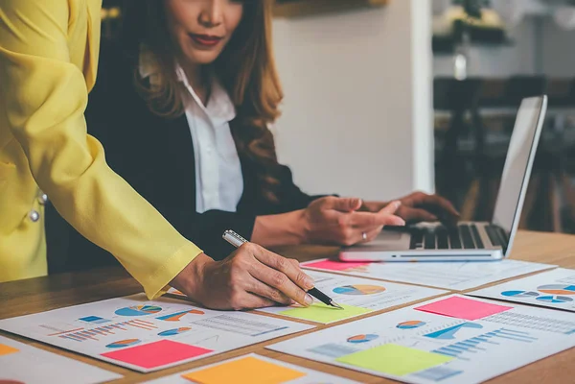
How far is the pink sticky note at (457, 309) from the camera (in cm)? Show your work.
Opposite edges: (414, 308), (511, 307)
Actual size ≈ 12.0 cm
Apparent size = √((511 - 414)² + (308 - 307)²) = 97 px
Focal length ≈ 740 px
Depth = focal length · actual size / apparent size = 740 · 12.0 / 97 = 91.5 cm
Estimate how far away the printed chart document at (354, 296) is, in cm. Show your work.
Opposite edges: (261, 311), (446, 292)
Actual size ≈ 25.0 cm
Apparent size = √((446 - 261)² + (311 - 292)²) = 186 px
Depth = focal length · actual size / apparent size = 740 · 25.0 / 186 = 99.5 cm
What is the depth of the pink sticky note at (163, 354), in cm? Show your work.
Opposite edges: (102, 355), (211, 350)
Actual size ≈ 11.1 cm
Apparent size = √((211 - 102)² + (355 - 350)²) = 109 px
Depth = focal length · actual size / apparent size = 740 · 11.1 / 109 = 75.4 cm
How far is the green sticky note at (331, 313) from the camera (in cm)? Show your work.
Opposite edges: (279, 311), (361, 315)
Actual size ≈ 10.2 cm
Apparent size = √((361 - 279)² + (315 - 311)²) = 82 px
Depth = focal length · actual size / apparent size = 740 · 10.2 / 82 = 92.0 cm
